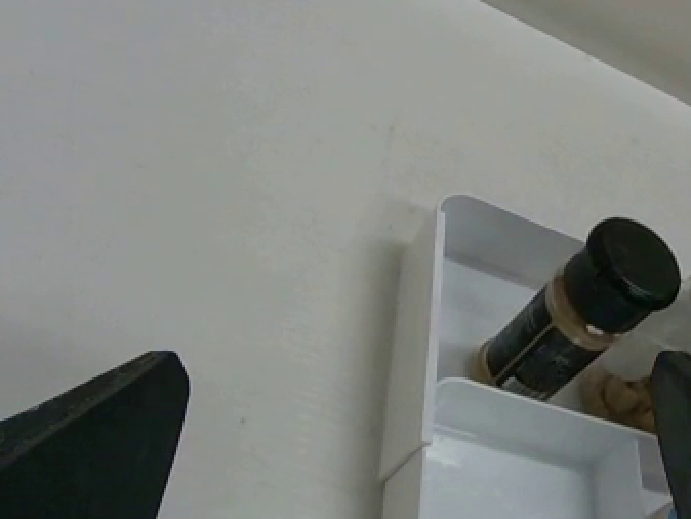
Input: How far is the dark bottle from me, looking through this camera? In cm, please. Don't guess: give "N/A" if it isn't shown.
Output: around 29.4 cm
